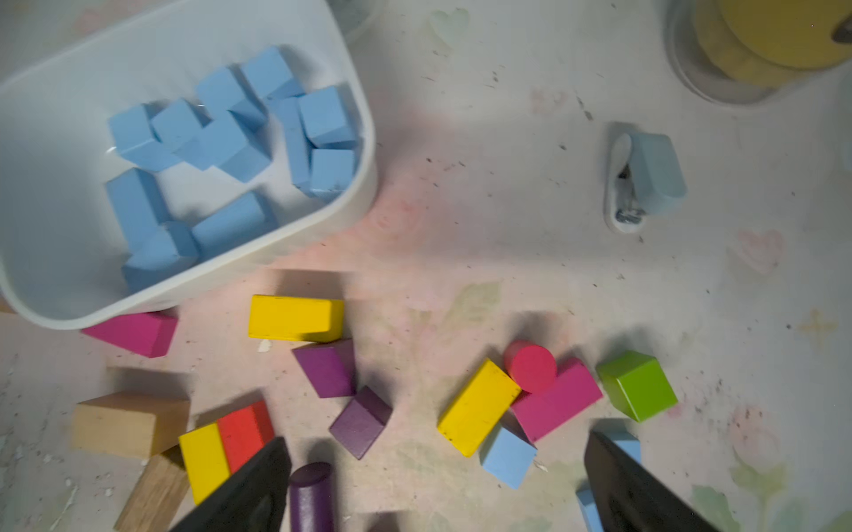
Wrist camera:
Give an estimate of the overall length of the blue brick located at (134, 194). No need to be exact.
approx. 5 centimeters
Say how far the green cube located at (634, 381) is from the white plastic tray located at (143, 61). No need to be exact.
approx. 40 centimeters
